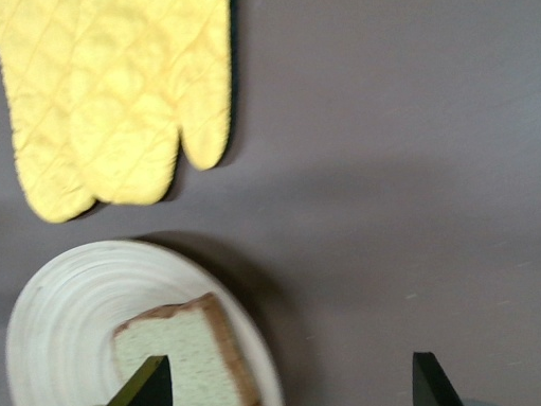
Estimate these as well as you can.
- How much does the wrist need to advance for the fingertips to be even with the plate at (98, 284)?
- 229 mm.
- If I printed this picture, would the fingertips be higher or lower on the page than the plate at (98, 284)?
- Lower.
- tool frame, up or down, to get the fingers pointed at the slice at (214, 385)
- Down.
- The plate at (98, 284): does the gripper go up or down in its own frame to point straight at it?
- Down.
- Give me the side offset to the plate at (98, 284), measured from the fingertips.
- Left by 200 mm.
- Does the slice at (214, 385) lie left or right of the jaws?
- Left.
